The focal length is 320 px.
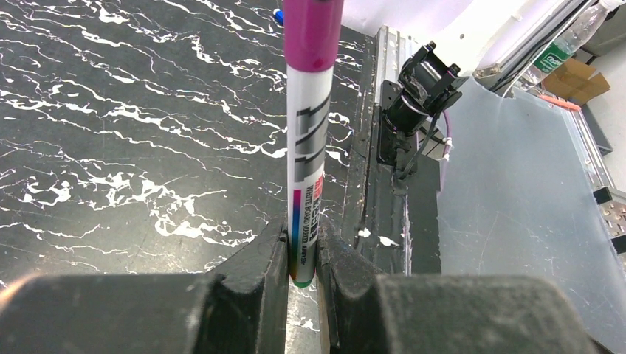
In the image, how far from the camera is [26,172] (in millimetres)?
334

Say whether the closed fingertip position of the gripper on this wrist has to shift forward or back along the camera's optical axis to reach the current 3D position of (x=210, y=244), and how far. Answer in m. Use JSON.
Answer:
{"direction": "forward", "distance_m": 0.208}

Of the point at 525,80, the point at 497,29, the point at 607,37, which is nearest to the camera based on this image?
the point at 497,29

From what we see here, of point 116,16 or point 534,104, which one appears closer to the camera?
point 116,16

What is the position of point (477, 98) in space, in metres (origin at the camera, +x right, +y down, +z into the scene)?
(0.376, -0.180, 0.699)

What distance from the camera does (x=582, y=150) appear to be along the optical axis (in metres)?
0.73

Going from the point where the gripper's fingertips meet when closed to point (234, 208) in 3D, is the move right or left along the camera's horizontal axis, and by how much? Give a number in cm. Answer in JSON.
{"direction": "left", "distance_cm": 8.6}

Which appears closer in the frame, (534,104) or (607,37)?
(534,104)

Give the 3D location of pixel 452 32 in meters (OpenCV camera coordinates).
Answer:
(0.191, -0.195, 0.418)

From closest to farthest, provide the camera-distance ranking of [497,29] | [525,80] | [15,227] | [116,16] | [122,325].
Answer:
1. [122,325]
2. [15,227]
3. [497,29]
4. [116,16]
5. [525,80]

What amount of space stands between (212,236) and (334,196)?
0.17 m

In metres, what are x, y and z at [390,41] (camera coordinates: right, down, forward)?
(0.182, -0.305, 0.698)

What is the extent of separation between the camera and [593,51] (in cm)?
229.8

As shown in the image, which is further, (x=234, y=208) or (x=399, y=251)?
(x=399, y=251)

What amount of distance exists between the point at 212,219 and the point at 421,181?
327mm

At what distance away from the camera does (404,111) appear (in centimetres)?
51.5

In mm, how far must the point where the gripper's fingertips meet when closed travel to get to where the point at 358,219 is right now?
302

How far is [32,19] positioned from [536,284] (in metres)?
0.61

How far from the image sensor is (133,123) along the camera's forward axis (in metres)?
0.40

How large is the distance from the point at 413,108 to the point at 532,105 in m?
0.47

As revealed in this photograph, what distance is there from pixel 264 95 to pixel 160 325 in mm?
494

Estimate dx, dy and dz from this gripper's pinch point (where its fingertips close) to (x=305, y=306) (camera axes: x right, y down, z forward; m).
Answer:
(0.001, 0.124, 0.207)

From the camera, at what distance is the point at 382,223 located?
44.9 cm

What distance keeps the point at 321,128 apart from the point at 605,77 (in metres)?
3.10

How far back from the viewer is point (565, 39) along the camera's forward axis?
66.6cm

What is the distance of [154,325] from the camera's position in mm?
31

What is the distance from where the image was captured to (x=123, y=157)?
0.38 metres
